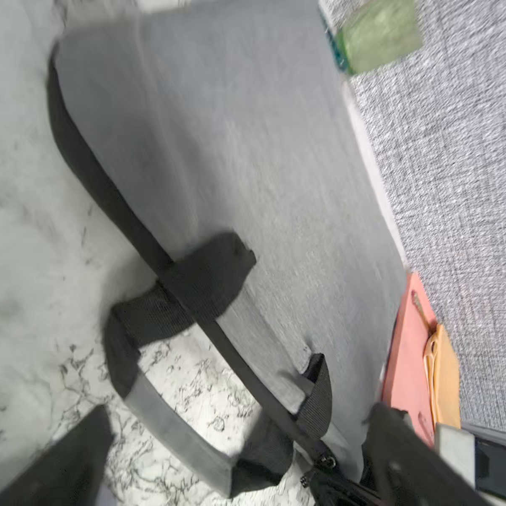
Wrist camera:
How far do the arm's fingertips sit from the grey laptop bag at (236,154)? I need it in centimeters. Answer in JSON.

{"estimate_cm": 15.4}

